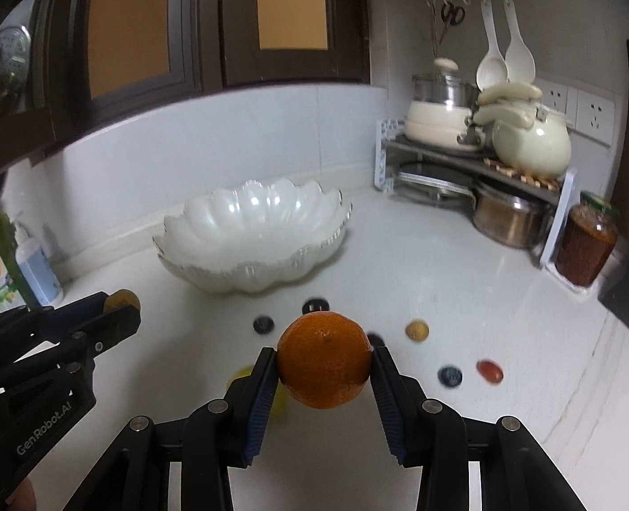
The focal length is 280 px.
Query: Range to the surface at (346, 128)?
Result: 22.3 inches
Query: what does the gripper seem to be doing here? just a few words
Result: picking up an orange
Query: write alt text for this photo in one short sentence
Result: a black gripper holds a round fruit above a white kitchen counter with a scalloped bowl and cookware behind it.
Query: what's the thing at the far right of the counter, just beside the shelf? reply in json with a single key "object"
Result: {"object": "glass jar with a green lid and dark reddish-brown contents"}
Query: how far away is the orange located at (325, 359) from the camera in this shot
Result: 4.0 inches
